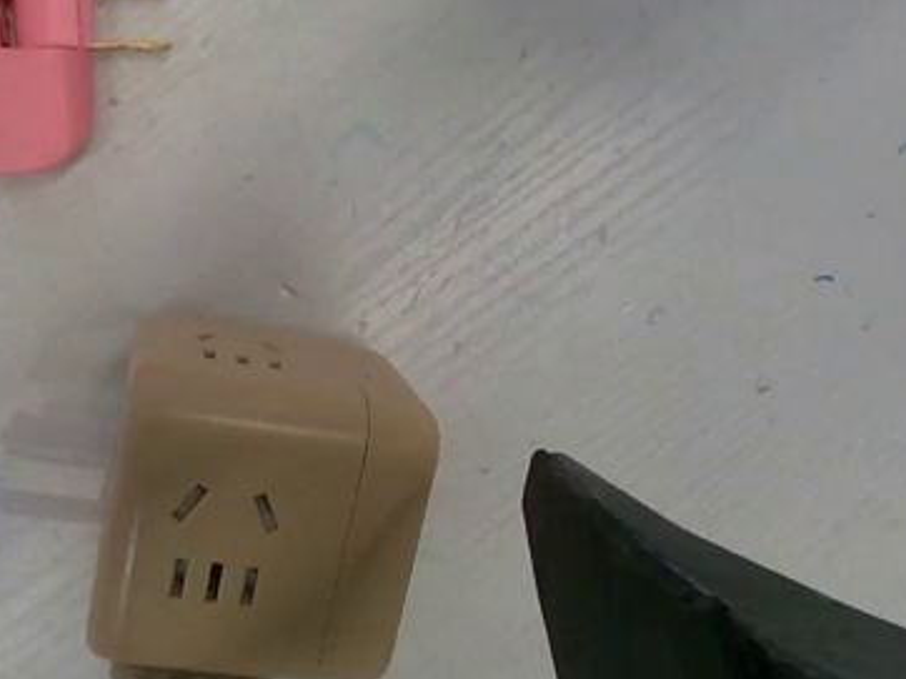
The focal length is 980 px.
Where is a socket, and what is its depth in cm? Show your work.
Location: (274, 472)
Edge pixels: (109, 483), (421, 528)
Size in the image = sqrt((421 - 109)^2 + (528 - 483)^2) = 315 px
True size: about 5.6 cm
Depth = focal length * true size / size in the image = 980 * 5.6 / 315 = 17.4 cm
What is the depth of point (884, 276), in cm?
24.8
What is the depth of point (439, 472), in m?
0.237
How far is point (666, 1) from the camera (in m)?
0.228
